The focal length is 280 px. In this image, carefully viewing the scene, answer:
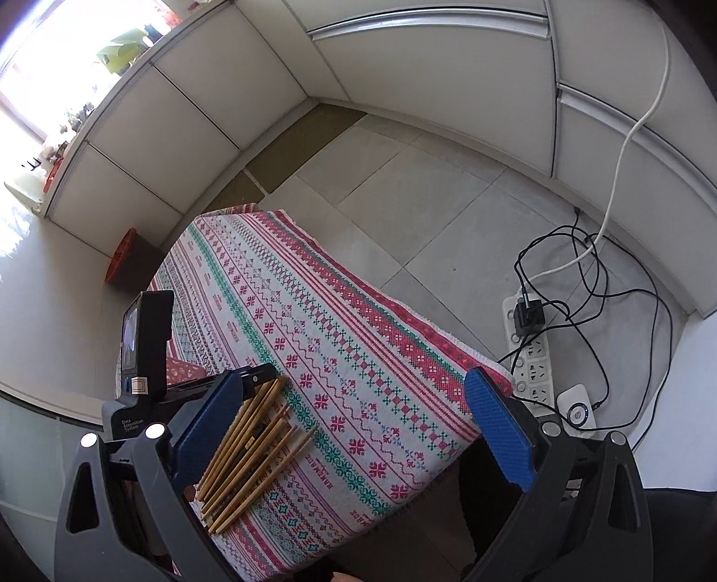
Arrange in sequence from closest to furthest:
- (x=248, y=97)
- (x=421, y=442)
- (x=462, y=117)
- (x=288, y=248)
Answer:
1. (x=421, y=442)
2. (x=288, y=248)
3. (x=462, y=117)
4. (x=248, y=97)

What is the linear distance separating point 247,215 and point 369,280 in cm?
28.7

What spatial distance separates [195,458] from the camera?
0.214ft

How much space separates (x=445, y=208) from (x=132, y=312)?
60.2 centimetres

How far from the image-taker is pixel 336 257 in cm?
66.1

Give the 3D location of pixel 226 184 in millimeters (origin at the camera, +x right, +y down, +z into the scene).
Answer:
(-600, -524, 1128)

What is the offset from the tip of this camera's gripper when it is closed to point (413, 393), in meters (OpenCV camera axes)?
(0.048, 0.044, 0.086)

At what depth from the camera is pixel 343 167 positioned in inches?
31.37

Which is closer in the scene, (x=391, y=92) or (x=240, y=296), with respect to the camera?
(x=240, y=296)

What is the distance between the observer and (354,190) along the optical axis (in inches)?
28.82

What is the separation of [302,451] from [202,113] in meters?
1.218

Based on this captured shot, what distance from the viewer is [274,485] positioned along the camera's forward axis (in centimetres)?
23.3

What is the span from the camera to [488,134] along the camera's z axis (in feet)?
1.521

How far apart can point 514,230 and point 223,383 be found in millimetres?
570

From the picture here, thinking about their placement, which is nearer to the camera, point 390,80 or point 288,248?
point 288,248

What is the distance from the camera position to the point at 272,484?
234 millimetres

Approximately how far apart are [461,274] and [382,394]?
358 mm

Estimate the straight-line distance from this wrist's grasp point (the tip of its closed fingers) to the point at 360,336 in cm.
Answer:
12.9

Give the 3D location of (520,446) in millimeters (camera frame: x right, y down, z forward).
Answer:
(50, 45, 62)

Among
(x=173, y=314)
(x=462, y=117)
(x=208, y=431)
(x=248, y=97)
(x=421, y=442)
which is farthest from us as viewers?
(x=248, y=97)

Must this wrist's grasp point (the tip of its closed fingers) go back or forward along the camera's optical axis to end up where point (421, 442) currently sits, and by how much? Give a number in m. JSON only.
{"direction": "forward", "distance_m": 0.068}

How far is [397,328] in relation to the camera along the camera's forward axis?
0.841 feet

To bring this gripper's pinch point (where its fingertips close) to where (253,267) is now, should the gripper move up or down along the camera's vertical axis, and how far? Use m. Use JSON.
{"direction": "up", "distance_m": 0.077}

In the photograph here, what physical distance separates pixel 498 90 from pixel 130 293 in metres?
1.432

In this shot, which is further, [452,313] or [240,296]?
[452,313]

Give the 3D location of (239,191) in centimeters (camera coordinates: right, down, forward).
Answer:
(-48.7, -44.4, 105.0)

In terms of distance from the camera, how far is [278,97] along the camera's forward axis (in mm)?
961
